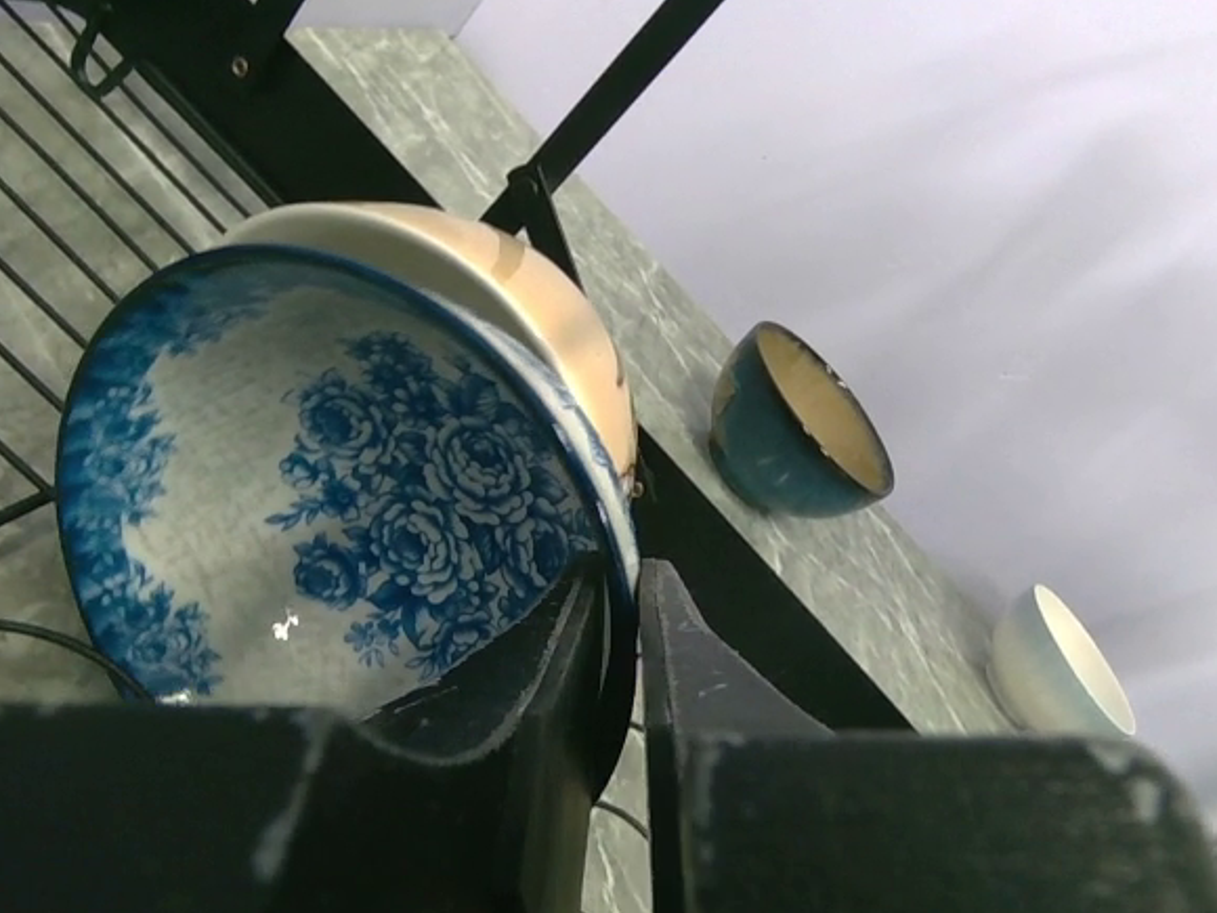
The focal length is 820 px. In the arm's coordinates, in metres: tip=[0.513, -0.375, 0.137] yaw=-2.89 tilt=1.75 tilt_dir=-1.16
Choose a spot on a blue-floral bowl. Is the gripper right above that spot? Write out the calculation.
Blue-floral bowl: at (319, 492)
Where the gripper would land: (328, 821)
Gap right in the image ≈ -0.047 m
Gap up in the image ≈ 0.026 m
Image right, in the arm's axes = (cos(yaw), sin(yaw)) = (cos(-2.89), sin(-2.89)) = (-0.969, -0.249)
Image up, in the arm's axes = (-sin(yaw), cos(yaw)) = (0.249, -0.969)
Move = gap right × image right + gap up × image up = -0.047 × (-0.969, -0.249) + 0.026 × (0.249, -0.969) = (0.052, -0.013) m
New position = tip + move = (0.513, -0.375) + (0.052, -0.013) = (0.565, -0.388) m
Length of the move = √(0.052² + (-0.013)²) = 0.054 m
Lined up (within 0.02 m)? 0.054 ≥ 0.02, so no
